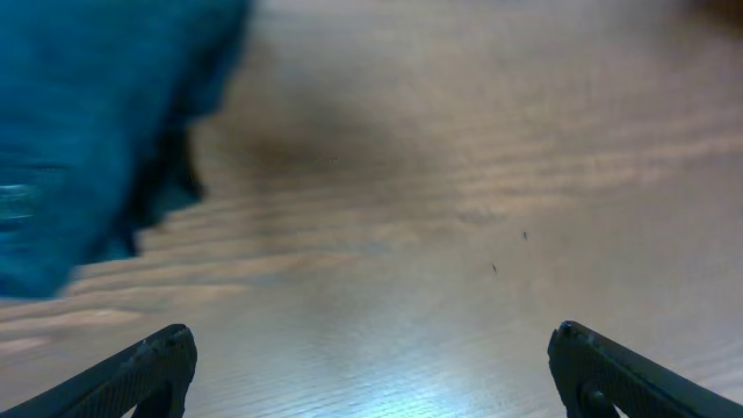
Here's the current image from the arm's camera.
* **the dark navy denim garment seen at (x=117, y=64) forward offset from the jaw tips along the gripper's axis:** 138 millimeters.
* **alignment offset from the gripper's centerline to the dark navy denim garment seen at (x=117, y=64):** Left: 134 millimeters, then up: 54 millimeters.
